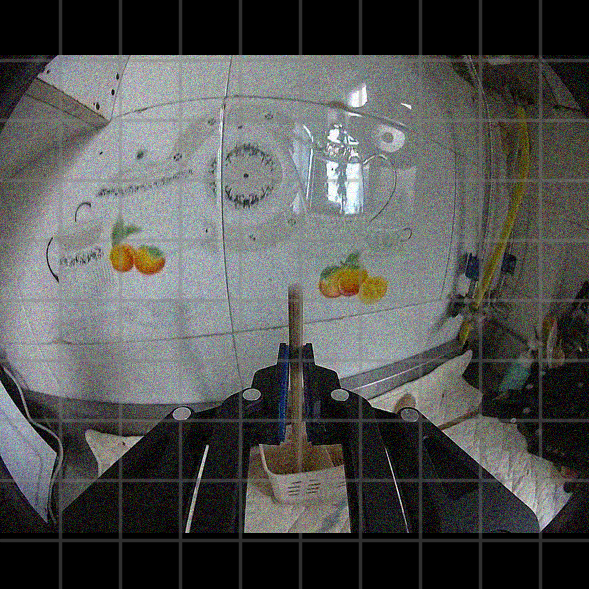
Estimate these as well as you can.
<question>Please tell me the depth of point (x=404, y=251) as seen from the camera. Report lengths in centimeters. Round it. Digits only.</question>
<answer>27</answer>
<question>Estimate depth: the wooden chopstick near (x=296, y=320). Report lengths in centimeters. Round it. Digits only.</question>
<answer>12</answer>
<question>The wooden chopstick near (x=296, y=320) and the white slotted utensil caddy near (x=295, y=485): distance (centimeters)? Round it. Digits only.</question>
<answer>20</answer>
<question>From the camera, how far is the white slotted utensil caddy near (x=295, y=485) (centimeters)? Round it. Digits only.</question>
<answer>18</answer>
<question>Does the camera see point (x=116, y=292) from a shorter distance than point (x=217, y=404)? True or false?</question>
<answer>True</answer>
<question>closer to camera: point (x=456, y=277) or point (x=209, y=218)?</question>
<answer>point (x=209, y=218)</answer>
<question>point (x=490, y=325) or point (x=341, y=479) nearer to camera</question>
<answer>point (x=341, y=479)</answer>
